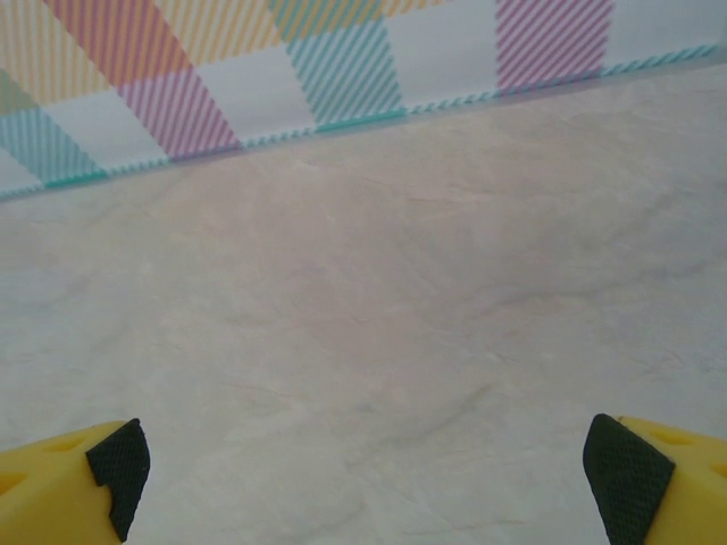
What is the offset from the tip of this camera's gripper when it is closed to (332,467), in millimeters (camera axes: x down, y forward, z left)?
(77, 166, 17)

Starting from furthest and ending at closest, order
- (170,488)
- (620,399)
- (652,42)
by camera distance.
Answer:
(652,42) > (170,488) > (620,399)

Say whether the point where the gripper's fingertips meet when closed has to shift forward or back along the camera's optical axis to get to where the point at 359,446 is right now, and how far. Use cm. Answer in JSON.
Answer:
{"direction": "forward", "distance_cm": 16.8}

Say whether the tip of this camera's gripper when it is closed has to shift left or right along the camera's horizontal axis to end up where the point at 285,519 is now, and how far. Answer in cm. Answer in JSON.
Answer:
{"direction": "left", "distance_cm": 4.2}

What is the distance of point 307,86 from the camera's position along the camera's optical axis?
1.355 ft

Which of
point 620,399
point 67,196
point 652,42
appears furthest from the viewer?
point 67,196

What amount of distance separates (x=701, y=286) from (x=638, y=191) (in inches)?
3.08

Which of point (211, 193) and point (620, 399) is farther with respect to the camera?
point (211, 193)

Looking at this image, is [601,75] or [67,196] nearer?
[601,75]

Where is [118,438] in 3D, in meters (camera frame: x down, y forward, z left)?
(0.031, 0.084, 0.045)

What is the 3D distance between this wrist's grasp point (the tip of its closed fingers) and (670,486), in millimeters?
53

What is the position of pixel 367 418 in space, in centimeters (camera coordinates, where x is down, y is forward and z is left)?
(8.7, 26.9, -0.6)

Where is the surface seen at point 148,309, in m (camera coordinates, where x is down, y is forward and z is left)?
(0.029, 0.364, 0.172)

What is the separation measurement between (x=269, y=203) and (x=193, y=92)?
13.9 cm

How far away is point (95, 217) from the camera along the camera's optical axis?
453 mm

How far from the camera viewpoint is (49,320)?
38.8 cm

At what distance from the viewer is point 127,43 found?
15.15 inches

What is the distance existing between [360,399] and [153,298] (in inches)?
7.98

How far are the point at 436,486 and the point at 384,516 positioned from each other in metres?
0.032

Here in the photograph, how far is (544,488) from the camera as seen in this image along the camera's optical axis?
0.739ft

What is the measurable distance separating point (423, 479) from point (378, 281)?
0.438 feet

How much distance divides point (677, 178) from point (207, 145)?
0.422 meters

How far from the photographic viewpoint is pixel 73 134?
0.467 m

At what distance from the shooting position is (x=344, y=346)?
0.299 m

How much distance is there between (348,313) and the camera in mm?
312

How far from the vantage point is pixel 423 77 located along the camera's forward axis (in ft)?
1.317
